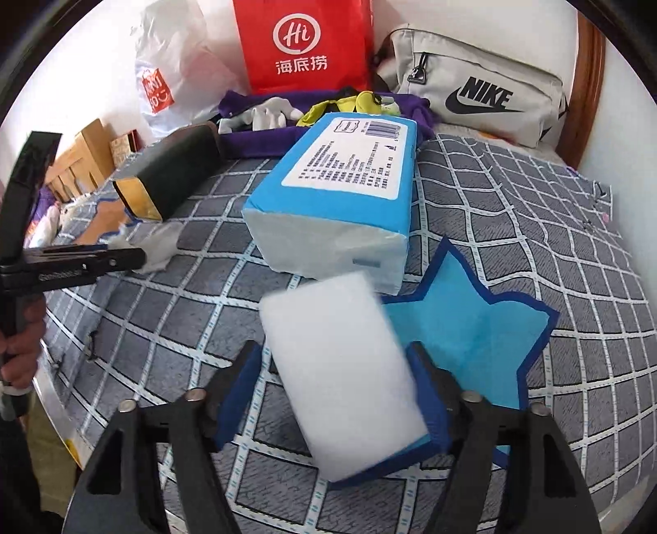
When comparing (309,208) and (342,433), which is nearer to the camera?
(342,433)

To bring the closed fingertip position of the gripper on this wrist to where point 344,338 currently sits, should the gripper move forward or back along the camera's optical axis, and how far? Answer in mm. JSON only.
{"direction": "back", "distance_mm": 20}

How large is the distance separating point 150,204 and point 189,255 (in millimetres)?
90

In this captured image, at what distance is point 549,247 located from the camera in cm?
16.0

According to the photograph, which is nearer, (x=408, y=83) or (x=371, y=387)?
(x=371, y=387)

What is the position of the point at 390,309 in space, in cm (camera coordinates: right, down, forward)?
(3.3, 1.7, 14.2)

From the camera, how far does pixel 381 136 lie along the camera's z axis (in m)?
0.161

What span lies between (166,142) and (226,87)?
260 mm

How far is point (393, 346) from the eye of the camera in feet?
0.350

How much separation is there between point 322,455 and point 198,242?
184 mm

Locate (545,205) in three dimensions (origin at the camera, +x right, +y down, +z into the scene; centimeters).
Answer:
(24.0, -8.4, 20.3)

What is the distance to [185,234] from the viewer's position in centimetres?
19.9

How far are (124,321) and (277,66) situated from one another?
17.99 inches

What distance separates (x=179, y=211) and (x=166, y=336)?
145 mm

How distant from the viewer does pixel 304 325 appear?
0.112m

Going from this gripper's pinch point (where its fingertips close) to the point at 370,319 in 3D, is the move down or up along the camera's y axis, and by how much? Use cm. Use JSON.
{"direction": "up", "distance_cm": 1.8}

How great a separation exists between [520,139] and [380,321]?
0.448 meters

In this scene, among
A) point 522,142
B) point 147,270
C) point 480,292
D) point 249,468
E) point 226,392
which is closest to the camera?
point 226,392

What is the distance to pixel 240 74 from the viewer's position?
0.369 metres

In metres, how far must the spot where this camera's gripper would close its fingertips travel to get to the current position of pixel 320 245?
0.055

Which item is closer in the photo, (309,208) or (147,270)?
(309,208)

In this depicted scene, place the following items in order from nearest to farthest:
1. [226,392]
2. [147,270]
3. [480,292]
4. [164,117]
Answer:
[226,392] < [480,292] < [147,270] < [164,117]

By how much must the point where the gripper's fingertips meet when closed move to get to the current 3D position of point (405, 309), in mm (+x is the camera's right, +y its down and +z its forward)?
(40, -19, 13)

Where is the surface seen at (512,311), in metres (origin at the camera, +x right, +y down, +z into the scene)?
(0.111, 0.020, 0.128)

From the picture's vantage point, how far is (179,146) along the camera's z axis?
0.203 m

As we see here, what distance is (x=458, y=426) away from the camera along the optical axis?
2.43 inches

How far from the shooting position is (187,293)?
160 mm
